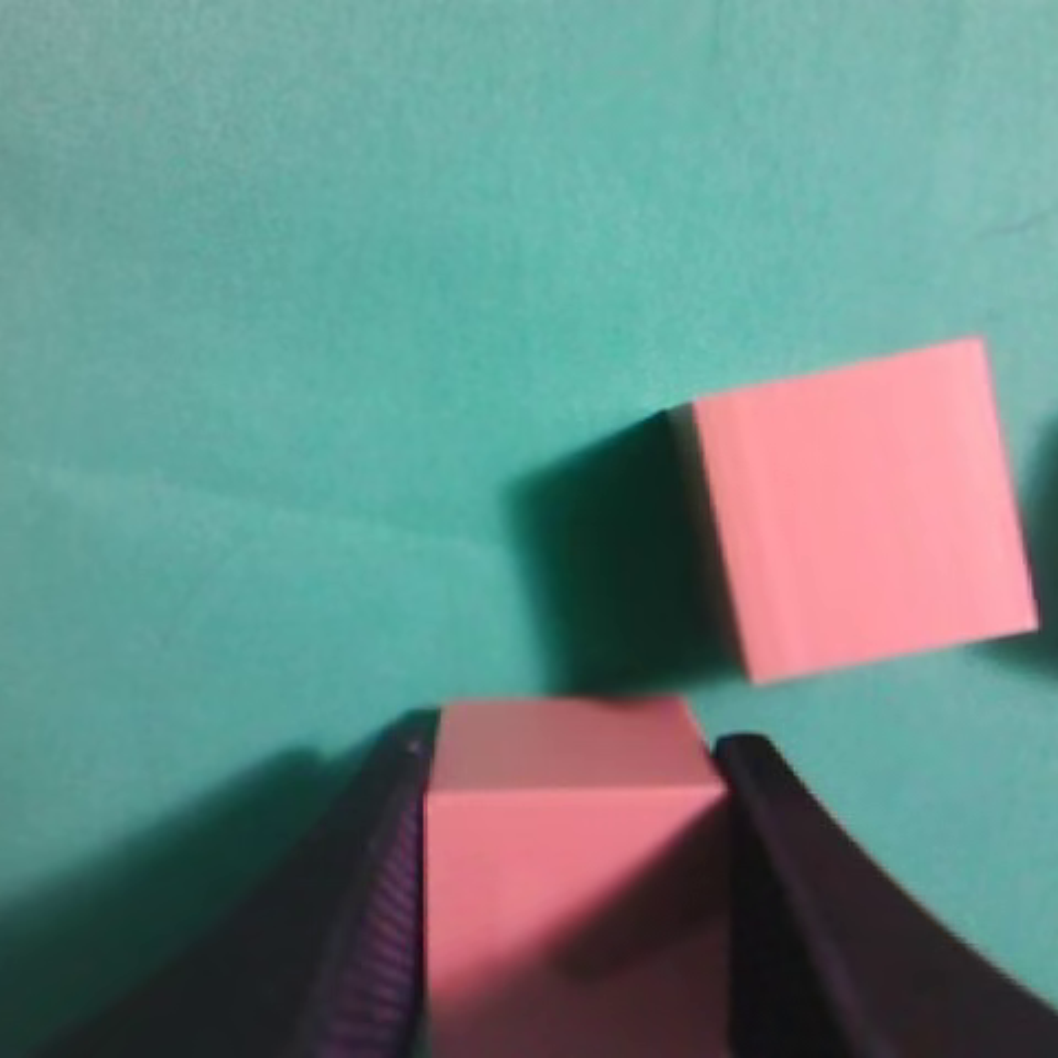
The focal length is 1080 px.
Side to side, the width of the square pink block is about 3.1 cm.
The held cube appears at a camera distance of 10.2 cm.
